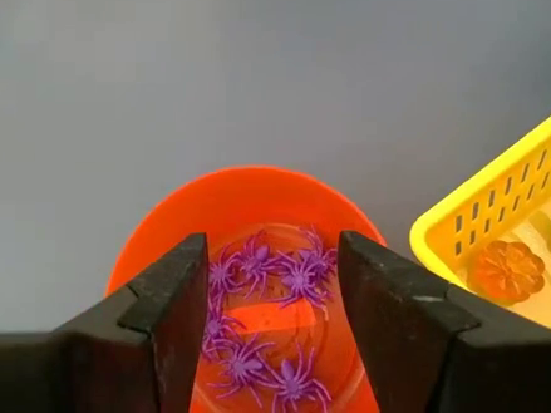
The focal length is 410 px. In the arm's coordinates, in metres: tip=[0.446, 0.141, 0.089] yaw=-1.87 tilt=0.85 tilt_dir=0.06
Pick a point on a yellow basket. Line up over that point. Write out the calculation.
Yellow basket: at (537, 187)
Where the gripper would land: (325, 300)
Offset right in the picture ≈ 0.087 m
Offset up in the picture ≈ 0.037 m
Picture right, in the arm's axes = (cos(yaw), sin(yaw)) = (cos(-1.87), sin(-1.87)) = (-0.295, -0.956)
Picture up, in the arm's axes = (-sin(yaw), cos(yaw)) = (0.956, -0.295)
Move = offset right × picture right + offset up × picture up = 0.087 × (-0.295, -0.956) + 0.037 × (0.956, -0.295) = (0.010, -0.094) m
Goal = tip + move = (0.446, 0.141) + (0.010, -0.094) = (0.456, 0.047) m
Distance to move = √(0.010² + (-0.094)²) = 0.095 m
Lined up before moving (within 0.02 m)? 0.095 ≥ 0.02, so no
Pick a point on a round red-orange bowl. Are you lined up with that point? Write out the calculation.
Round red-orange bowl: at (149, 244)
Where the gripper would land: (325, 300)
Offset right in the picture ≈ -0.070 m
Offset up in the picture ≈ 0.023 m
Picture right, in the arm's axes = (cos(yaw), sin(yaw)) = (cos(-1.87), sin(-1.87)) = (-0.295, -0.956)
Picture up, in the arm's axes = (-sin(yaw), cos(yaw)) = (0.956, -0.295)
Move = offset right × picture right + offset up × picture up = -0.070 × (-0.295, -0.956) + 0.023 × (0.956, -0.295) = (0.043, 0.060) m
Goal = tip + move = (0.446, 0.141) + (0.043, 0.060) = (0.489, 0.201) m
Distance to move = √(0.043² + 0.060²) = 0.074 m
Lined up (within 0.02 m)? 0.074 ≥ 0.02, so no
